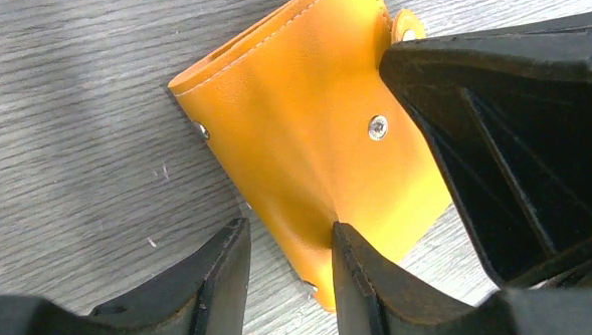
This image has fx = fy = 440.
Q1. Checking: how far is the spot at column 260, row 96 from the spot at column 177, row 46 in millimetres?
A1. About 28 mm

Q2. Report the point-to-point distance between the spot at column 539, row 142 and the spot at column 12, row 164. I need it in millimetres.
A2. About 130 mm

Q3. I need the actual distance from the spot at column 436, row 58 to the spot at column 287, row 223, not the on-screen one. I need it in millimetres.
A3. About 70 mm

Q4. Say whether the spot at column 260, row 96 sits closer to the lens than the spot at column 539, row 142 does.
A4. Nope

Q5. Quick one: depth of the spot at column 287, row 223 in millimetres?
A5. About 147 mm

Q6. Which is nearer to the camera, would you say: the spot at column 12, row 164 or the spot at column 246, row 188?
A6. The spot at column 12, row 164

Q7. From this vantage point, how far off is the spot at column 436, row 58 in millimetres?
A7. About 117 mm

